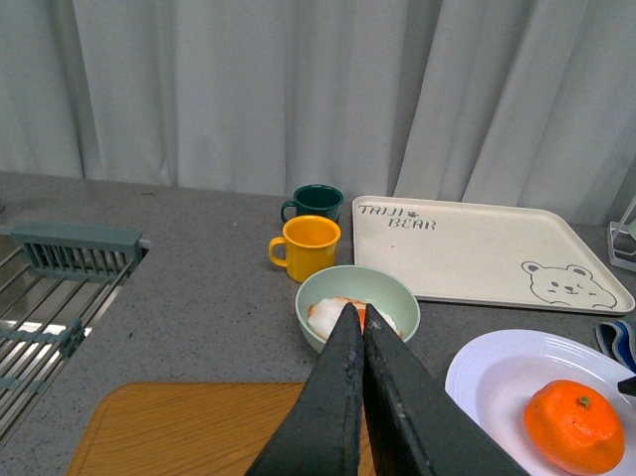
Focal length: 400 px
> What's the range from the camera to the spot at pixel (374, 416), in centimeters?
The spot at pixel (374, 416) sits about 8.1 cm away.
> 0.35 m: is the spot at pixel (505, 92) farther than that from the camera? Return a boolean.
True
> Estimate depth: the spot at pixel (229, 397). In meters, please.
Approximately 0.372 m.
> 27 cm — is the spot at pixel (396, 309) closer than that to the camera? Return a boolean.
False
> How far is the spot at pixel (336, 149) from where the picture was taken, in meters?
The depth is 0.711 m.
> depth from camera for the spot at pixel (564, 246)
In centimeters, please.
66.1 cm.
